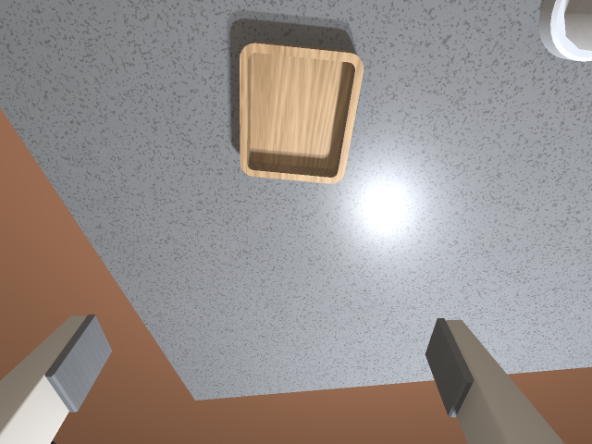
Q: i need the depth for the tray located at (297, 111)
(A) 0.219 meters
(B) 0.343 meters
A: B
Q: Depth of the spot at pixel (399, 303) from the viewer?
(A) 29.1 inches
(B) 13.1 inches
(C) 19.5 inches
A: C
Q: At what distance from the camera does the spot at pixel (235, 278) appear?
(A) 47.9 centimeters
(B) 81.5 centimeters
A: A
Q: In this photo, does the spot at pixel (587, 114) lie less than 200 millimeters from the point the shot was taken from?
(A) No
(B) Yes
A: A
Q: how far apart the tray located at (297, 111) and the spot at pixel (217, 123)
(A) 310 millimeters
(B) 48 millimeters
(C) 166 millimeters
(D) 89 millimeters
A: D
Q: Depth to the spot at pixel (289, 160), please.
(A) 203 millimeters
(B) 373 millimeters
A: B
